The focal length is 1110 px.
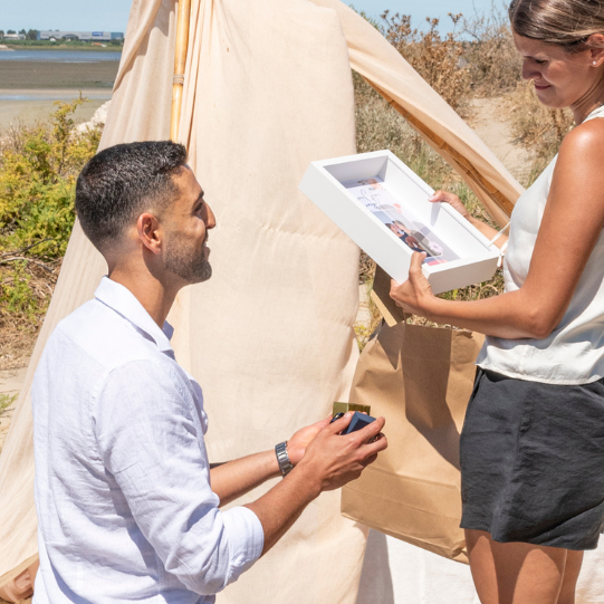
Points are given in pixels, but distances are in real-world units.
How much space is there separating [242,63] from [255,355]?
86cm

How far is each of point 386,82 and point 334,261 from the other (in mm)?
656

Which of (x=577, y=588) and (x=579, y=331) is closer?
(x=579, y=331)

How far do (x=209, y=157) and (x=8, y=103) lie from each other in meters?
29.8

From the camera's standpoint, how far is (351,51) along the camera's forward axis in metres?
3.55

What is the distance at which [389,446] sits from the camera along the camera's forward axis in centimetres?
297

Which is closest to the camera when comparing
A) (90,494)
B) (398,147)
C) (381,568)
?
(90,494)

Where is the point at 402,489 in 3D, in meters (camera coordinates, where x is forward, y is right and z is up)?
(2.95, 0.26, -0.48)

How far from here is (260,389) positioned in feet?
10.7

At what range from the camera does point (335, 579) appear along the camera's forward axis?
3.34 metres

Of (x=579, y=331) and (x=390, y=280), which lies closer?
(x=579, y=331)

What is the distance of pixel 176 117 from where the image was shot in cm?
327

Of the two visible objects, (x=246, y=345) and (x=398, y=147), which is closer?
(x=246, y=345)

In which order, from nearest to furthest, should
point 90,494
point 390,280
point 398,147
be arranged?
point 90,494, point 390,280, point 398,147

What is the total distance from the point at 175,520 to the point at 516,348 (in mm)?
806

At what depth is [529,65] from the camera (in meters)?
2.35

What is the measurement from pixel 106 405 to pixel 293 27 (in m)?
1.74

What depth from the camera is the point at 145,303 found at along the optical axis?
213 cm

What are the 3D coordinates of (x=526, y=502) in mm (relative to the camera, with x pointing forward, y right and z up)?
(2307, 452, -402)

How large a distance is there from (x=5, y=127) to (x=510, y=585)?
10493 mm

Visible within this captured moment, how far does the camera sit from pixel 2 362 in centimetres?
719

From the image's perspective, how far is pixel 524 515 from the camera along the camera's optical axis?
231 centimetres

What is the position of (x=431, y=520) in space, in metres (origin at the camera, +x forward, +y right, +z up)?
(2.91, 0.33, -0.55)
